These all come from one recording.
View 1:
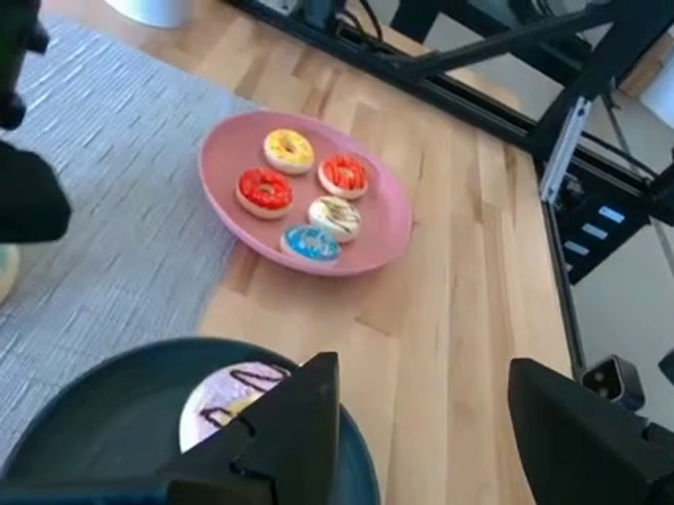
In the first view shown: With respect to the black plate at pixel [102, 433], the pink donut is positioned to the right in the frame.
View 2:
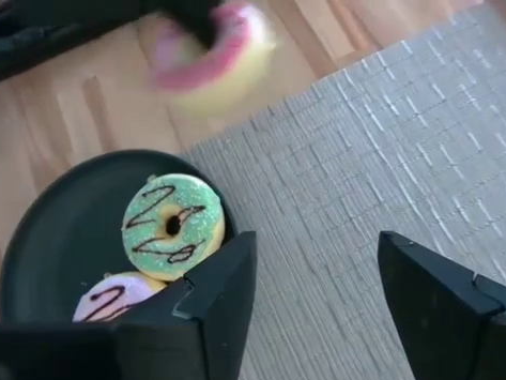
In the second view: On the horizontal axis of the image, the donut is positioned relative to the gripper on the left.
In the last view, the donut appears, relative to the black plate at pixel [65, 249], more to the right.
